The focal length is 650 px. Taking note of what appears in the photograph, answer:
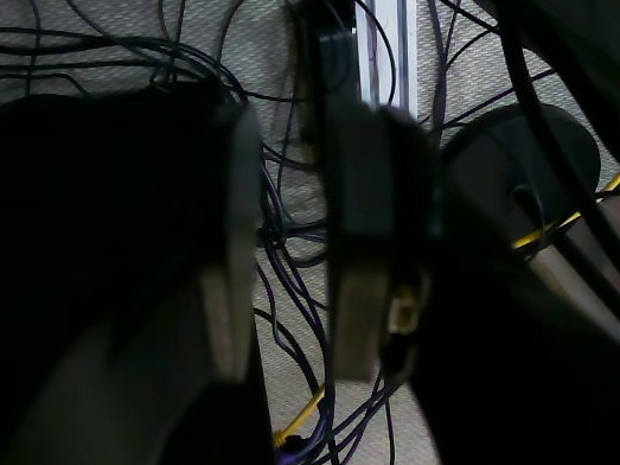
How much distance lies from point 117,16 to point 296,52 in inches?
6.59

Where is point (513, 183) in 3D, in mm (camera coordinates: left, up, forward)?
(-215, 53, 678)

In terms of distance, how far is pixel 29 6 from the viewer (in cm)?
55.0

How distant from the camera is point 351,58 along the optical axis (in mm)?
580

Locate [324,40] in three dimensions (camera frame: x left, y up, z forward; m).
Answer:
(-0.012, 0.171, 0.563)

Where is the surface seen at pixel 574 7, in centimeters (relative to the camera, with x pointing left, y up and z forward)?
(-8.7, 7.4, 20.7)

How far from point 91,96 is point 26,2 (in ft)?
0.327

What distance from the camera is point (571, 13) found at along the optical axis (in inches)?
8.22

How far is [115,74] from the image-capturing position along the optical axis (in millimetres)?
597

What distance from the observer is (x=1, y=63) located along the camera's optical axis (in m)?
0.575

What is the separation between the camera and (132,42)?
1.904 ft

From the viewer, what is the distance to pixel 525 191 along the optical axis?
26.90 inches

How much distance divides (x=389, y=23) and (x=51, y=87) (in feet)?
1.048

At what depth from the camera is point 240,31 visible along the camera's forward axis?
59.1 centimetres

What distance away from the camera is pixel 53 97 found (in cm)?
60.2

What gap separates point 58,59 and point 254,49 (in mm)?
180
